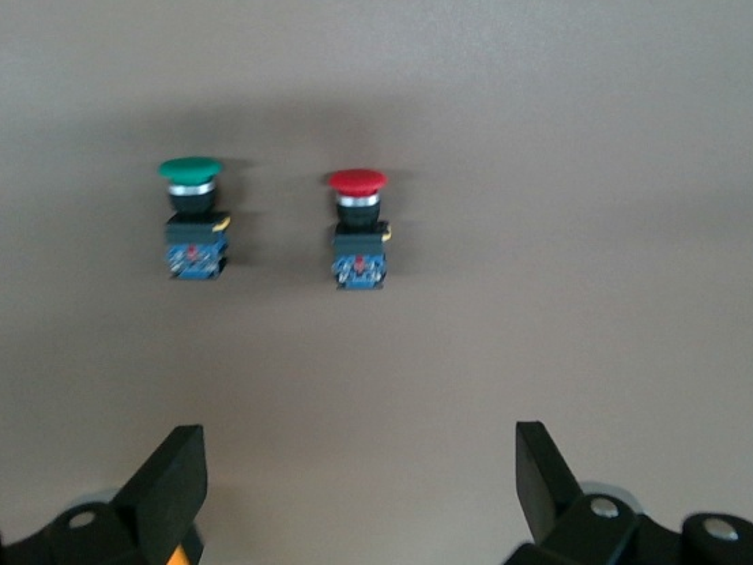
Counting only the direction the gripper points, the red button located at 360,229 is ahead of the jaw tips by 0.201 metres.
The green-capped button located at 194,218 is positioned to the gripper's left.
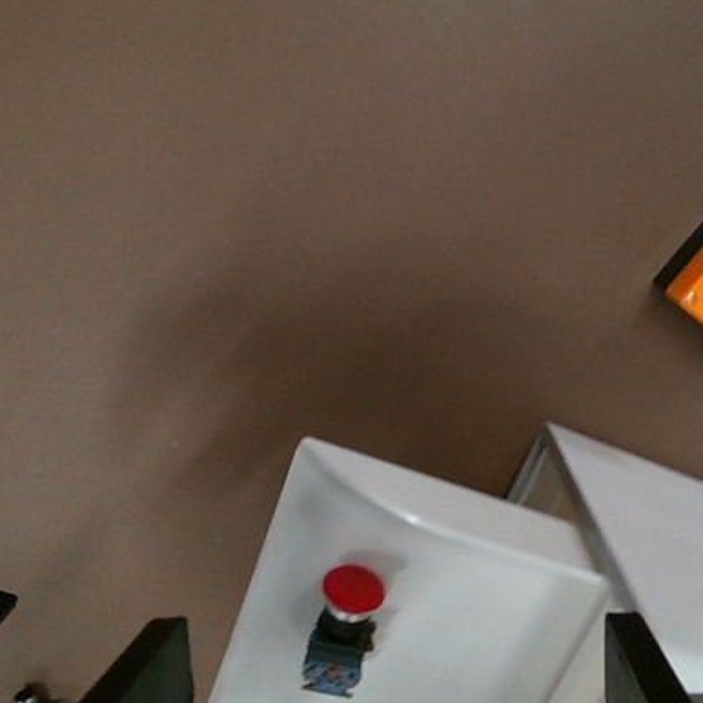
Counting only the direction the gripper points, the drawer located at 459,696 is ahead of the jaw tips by 0.279 metres.
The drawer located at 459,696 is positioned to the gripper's right.
